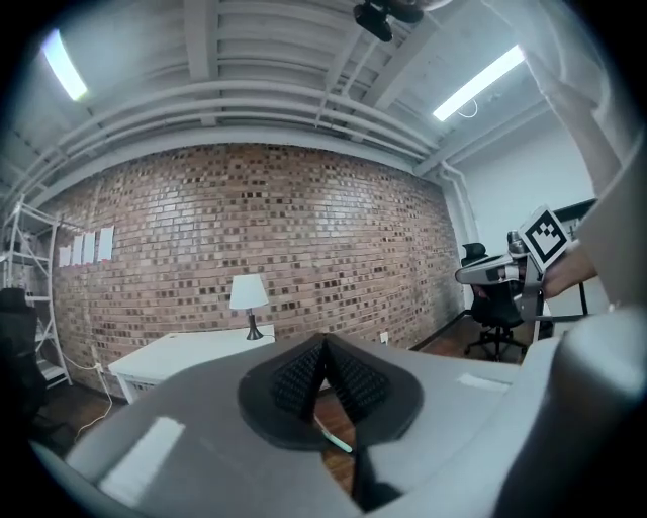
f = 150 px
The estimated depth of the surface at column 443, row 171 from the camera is 1.82 m.
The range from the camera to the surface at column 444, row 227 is 2.10 m.
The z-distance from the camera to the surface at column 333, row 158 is 1.49 m.
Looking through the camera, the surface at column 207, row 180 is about 1.01 m away.
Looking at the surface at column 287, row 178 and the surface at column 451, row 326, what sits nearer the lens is the surface at column 287, row 178.
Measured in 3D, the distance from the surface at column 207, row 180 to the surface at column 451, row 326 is 3.47 m.
